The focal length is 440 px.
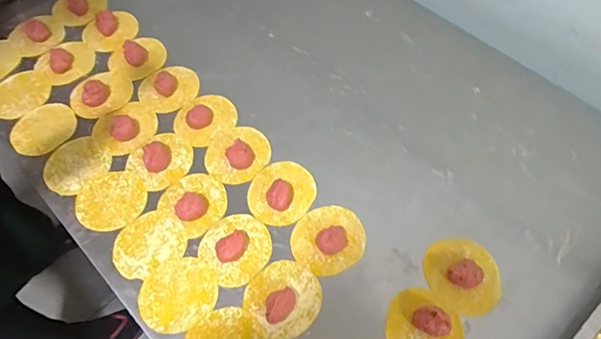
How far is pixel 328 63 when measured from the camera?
66.4 cm

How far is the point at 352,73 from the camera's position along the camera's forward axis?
658 mm

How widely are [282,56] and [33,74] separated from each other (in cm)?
37.3

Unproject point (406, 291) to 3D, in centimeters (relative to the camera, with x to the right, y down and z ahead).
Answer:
(11.7, 13.5, 48.7)

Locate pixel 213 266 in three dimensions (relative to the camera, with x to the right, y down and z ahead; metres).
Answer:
(-0.100, 0.113, 0.509)

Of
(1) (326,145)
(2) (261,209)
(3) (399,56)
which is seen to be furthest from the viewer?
(3) (399,56)

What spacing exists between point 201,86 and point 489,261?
45.0 centimetres

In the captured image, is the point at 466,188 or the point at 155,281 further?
the point at 466,188

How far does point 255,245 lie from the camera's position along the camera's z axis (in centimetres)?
51.9

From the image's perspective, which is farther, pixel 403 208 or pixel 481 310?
pixel 403 208

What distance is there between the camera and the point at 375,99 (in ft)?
2.073

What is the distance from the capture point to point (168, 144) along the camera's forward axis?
59.5 centimetres

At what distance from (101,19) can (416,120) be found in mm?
514

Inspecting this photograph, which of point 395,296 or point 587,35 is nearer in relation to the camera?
point 395,296

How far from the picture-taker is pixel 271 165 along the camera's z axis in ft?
1.852

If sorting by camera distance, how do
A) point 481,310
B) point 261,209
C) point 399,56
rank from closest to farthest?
point 481,310 → point 261,209 → point 399,56

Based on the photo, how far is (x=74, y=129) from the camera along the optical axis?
1.983 ft

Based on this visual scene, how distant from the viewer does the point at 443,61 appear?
64.5 cm

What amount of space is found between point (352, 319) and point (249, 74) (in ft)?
1.255

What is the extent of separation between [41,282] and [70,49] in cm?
91.9

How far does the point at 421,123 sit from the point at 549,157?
0.551 ft

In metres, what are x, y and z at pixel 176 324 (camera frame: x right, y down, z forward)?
(-0.135, 0.168, 0.479)

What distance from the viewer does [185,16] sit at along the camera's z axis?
2.375 feet
